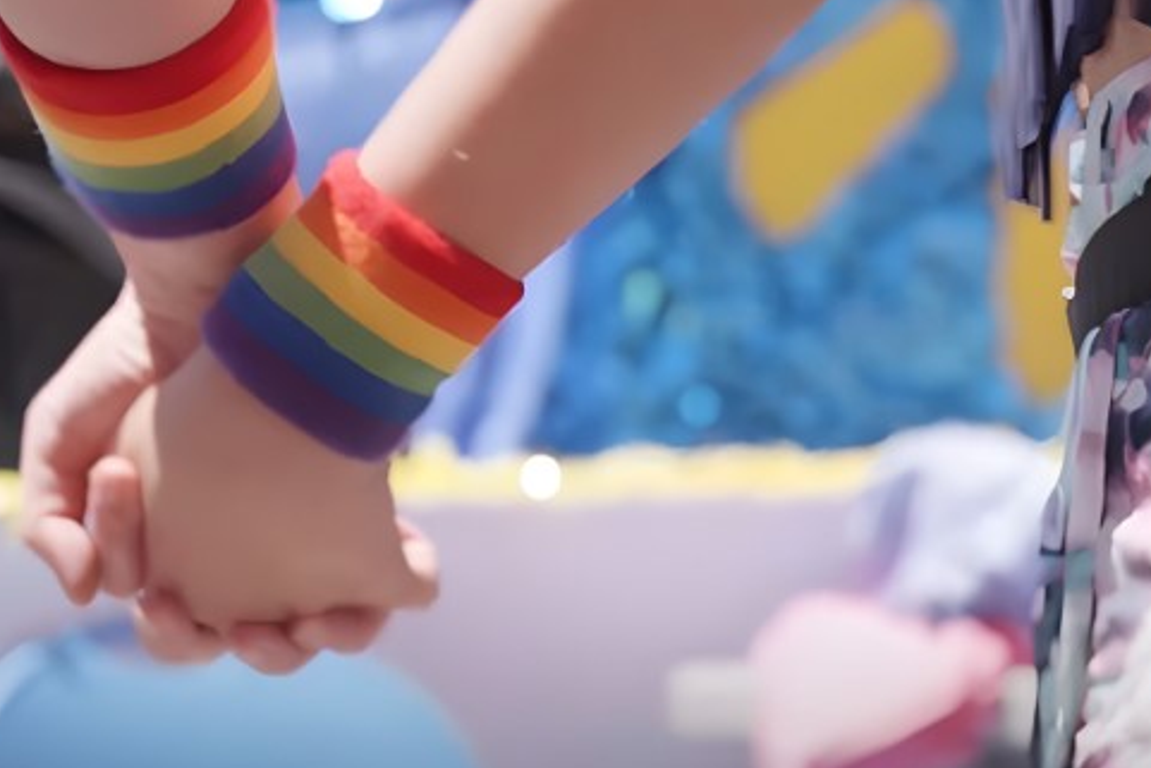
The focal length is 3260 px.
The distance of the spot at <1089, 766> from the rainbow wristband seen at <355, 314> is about 10in.
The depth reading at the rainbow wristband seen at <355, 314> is 39in.
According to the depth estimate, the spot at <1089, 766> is 35in from the camera.
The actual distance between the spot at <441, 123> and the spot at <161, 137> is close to 4in.
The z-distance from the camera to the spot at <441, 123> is 38in.
